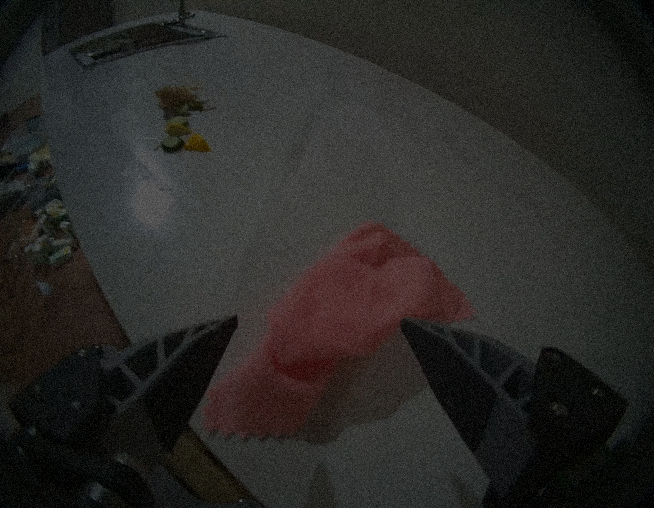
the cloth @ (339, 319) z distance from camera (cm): 16.8
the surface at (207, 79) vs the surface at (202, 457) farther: surface at (207, 79)
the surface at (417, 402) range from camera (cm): 17.7
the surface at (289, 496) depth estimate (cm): 12.8
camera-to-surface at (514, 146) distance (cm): 56.8
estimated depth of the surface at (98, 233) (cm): 20.7
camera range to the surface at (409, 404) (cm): 17.6
